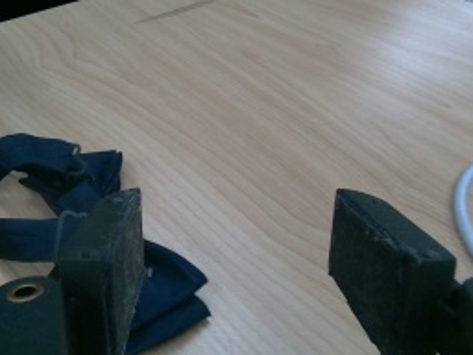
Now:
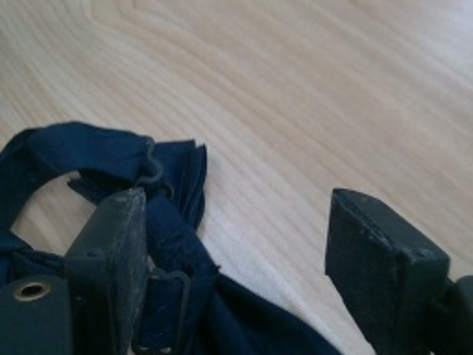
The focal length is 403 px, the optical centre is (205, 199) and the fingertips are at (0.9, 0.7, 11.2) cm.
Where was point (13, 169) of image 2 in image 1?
out of view
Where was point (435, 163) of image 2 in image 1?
[289, 160]
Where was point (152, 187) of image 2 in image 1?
[79, 178]
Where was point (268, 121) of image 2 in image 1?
[172, 136]
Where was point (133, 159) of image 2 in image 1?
[65, 159]
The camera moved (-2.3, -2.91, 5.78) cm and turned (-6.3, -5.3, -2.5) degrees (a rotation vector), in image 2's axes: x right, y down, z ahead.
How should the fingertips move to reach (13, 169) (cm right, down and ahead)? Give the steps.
In image 1: out of view, so can't triangulate
Estimated depth ≈ 14.8 cm
Right of the camera = (x − centre x) × depth / focal length = (13 − 205) × 14.8 / 403 = -7.1 cm
Down from the camera = (y − centre y) × depth / focal length = (169 − 199) × 14.8 / 403 = -1.1 cm
From the fingertips = (right, down, depth) − fingertips = (-7.1, -1.1, 14.8) − (0.9, 0.7, 11.2) = (-8.0, -1.8, 3.6) cm
Between the fingers? no
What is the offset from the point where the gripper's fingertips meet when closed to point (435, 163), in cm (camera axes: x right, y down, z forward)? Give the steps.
In image 1: (289, 160)
Lens distortion: small
With the camera's turn undone = (289, 160) rotated by (6.3, 5.3, 2.5) degrees = (333, 118)
Disparity in x = 333 − 435 = -102 px
Pixels from centre = 333 − 205 = 128 px
Depth = (focal length × move right − pixels from centre × move ahead) / disparity = (403 × (-2.3) − 128 × 5.78) / (-102) = (-926.9 − 739.84) / (-102) = -1666.74 / (-102) = 16.3 cm
Right of the camera = (x − centre x) × depth / focal length = (435 − 205) × 16.3 / 403 = 9.3 cm
Down from the camera = (y − centre y) × depth / focal length = (163 − 199) × 16.3 / 403 = -1.5 cm
From the fingertips = (right, down, depth) − fingertips = (9.3, -1.5, 16.3) − (0.9, 0.7, 11.2) = (8.4, -2.2, 5.1) cm
Between the fingers? no
